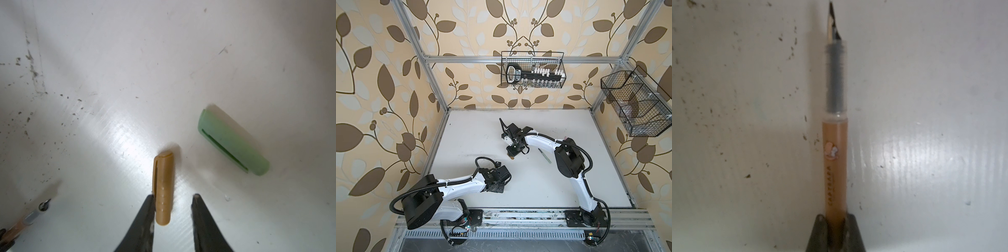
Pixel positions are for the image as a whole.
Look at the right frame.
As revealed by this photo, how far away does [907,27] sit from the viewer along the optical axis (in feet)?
0.260

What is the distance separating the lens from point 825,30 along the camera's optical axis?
7.9cm

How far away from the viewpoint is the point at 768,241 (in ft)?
0.335

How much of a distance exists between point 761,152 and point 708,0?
7.0cm

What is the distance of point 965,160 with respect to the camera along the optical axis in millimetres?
92

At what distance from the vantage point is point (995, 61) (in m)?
0.083

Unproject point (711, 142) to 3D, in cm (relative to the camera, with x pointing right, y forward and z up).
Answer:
(-6.8, 8.9, -0.8)

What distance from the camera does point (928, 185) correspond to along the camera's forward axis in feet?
0.312

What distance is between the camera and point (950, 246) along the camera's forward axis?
4.06 inches

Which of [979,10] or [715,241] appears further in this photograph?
[715,241]

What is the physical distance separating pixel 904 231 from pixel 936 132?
57 millimetres

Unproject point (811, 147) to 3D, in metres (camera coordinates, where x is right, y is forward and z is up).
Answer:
(-0.015, 0.091, -0.011)

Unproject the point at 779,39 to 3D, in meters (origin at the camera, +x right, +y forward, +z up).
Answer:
(-0.028, 0.080, 0.038)

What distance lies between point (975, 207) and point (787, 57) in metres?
0.126

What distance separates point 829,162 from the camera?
0.263 feet

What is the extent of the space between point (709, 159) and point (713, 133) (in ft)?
0.046

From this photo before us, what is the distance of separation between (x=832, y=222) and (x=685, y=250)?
3.70 inches

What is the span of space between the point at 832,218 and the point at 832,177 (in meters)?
0.021

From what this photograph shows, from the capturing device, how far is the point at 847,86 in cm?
8.4
